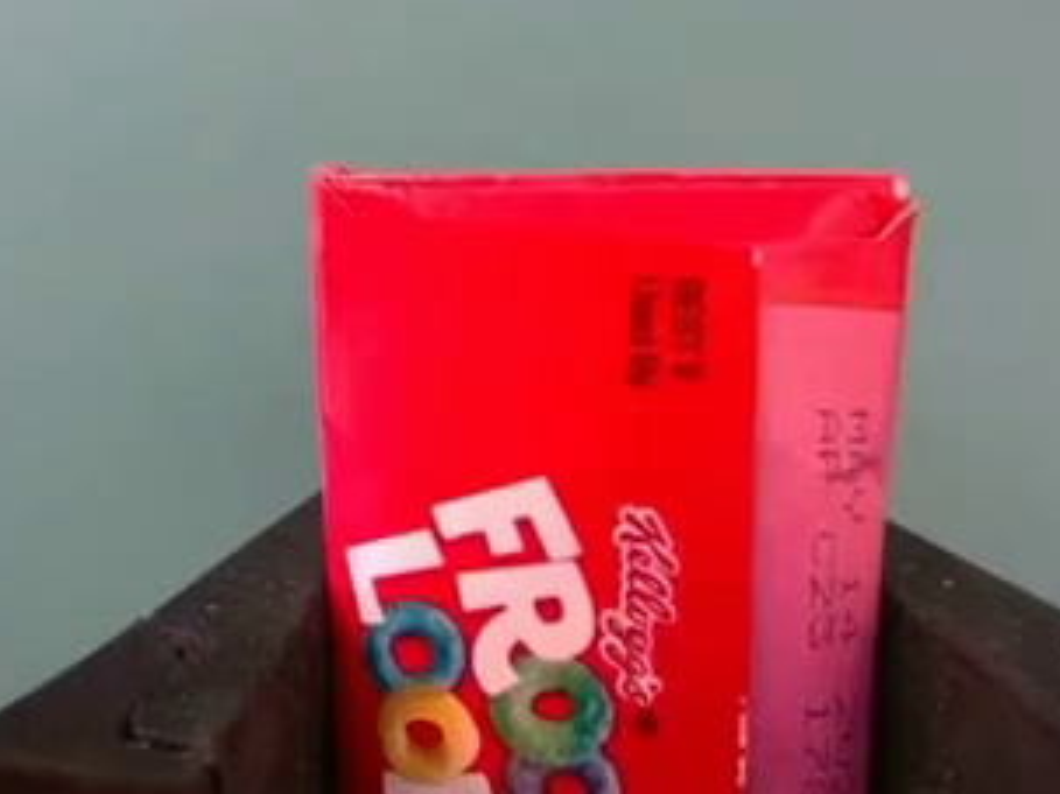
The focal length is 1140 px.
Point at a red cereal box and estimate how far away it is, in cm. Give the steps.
Position in the image: (606, 334)
Edge pixels: (327, 557), (879, 557)
Size in pixels = 879 - 327 = 552 px
Physical size ≈ 3.8 cm
Depth = focal length × physical size / size in pixels = 1140 × 3.8 / 552 = 7.8 cm
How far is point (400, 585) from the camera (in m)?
0.078
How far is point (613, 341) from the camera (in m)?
0.074
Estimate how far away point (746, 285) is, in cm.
7.2
